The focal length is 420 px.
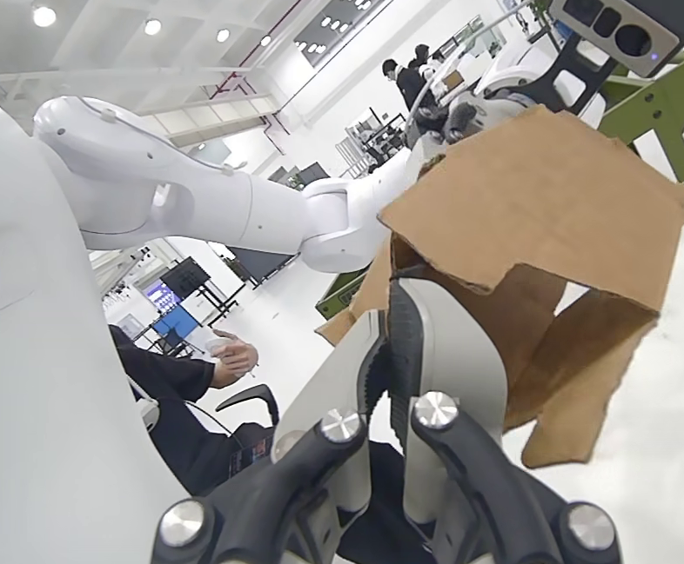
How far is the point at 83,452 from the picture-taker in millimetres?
286

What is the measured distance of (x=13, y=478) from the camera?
246mm

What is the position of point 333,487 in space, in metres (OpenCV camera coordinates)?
(-0.003, 0.041, 0.081)

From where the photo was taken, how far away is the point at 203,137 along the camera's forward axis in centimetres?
609.6

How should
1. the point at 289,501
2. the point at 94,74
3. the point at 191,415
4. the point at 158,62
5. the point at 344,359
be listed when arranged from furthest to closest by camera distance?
the point at 158,62 > the point at 94,74 > the point at 191,415 > the point at 344,359 > the point at 289,501

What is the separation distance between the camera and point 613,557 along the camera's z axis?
59mm

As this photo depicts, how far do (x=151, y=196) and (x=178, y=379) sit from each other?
725 millimetres

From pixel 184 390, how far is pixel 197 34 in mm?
6351

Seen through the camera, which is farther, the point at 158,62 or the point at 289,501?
the point at 158,62

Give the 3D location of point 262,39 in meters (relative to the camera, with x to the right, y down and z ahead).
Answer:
(-1.195, -3.514, 6.495)

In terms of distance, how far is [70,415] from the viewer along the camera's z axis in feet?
0.927

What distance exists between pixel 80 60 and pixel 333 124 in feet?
9.900

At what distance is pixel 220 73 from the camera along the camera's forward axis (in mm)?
6455

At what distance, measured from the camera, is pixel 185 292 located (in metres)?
5.076

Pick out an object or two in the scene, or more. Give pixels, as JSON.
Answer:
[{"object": "carton", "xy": [549, 215]}]

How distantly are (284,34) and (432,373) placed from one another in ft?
24.084

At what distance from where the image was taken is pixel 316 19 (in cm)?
632.6

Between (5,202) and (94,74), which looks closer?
(5,202)
